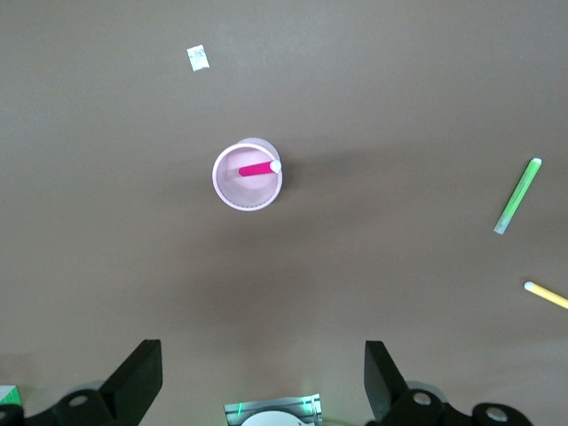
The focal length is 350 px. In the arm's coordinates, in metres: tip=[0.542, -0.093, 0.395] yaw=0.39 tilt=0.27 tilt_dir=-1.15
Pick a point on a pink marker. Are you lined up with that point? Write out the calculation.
Pink marker: pixel (272, 166)
Spot straight below the gripper: (276, 182)
Gap right in the picture ≈ -0.003 m
Gap up in the picture ≈ 0.025 m
Picture right, in the arm's axes = (cos(yaw), sin(yaw)) = (cos(0.39), sin(0.39)) = (0.925, 0.380)
Picture up, in the arm's axes = (-sin(yaw), cos(yaw)) = (-0.380, 0.925)
Move = gap right · picture right + gap up · picture up = -0.003 · (0.925, 0.380) + 0.025 · (-0.380, 0.925) = (-0.012, 0.022) m
New position = tip + move = (0.542, -0.093) + (-0.012, 0.022) = (0.530, -0.071) m
Distance to move = √((-0.012)² + 0.022²) = 0.025 m
Lined up (within 0.02 m)? 0.025 ≥ 0.02, so no
